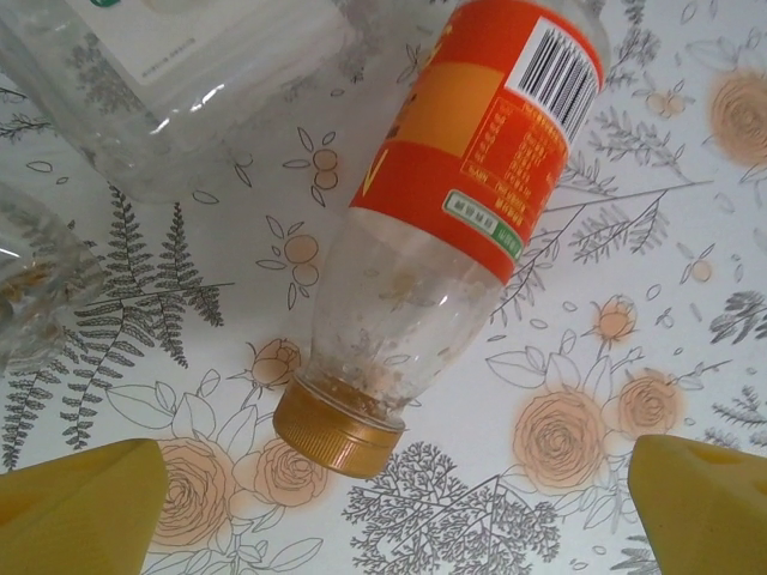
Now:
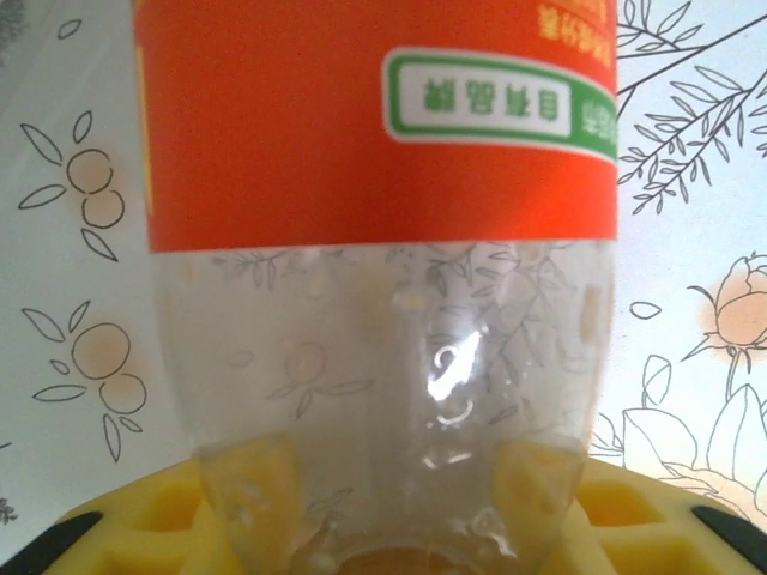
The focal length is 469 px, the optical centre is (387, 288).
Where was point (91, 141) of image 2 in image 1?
[330, 146]
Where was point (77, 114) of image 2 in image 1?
[327, 131]
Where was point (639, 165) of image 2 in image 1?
[580, 239]
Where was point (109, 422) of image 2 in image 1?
[293, 287]
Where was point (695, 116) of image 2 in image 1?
[608, 225]
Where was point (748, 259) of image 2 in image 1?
[618, 295]
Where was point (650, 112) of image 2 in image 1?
[589, 216]
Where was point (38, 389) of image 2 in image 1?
[260, 259]
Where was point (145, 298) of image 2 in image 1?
[333, 229]
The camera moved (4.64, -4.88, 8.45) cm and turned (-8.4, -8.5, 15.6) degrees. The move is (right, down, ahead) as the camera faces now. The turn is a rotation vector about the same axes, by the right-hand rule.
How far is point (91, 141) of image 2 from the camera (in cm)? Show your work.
Match in image 1: (330, 146)
Lens distortion: small
Corrected for the turn = (330, 146) rotated by (8.4, 8.5, -15.6) degrees = (351, 83)
Disparity in x = 351 - 91 = 260 px
Pixels from centre = 351 - 387 = -36 px
Depth = (focal length * move right - pixels from centre * move ahead) / disparity = (469 * 4.64 - (-36) * 8.45) / 260 = (2176.16 - (-304.2)) / 260 = 2480.36 / 260 = 9.5 cm
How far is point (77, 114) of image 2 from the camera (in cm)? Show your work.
Match in image 1: (327, 131)
Lens distortion: small
Corrected for the turn = (327, 131) rotated by (8.4, 8.5, -15.6) degrees = (343, 68)
Disparity in x = 343 - 77 = 266 px
Pixels from centre = 343 - 387 = -44 px
Depth = (focal length * move right - pixels from centre * move ahead) / disparity = (469 * 4.64 - (-44) * 8.45) / 266 = (2176.16 - (-371.8)) / 266 = 2547.96 / 266 = 9.6 cm
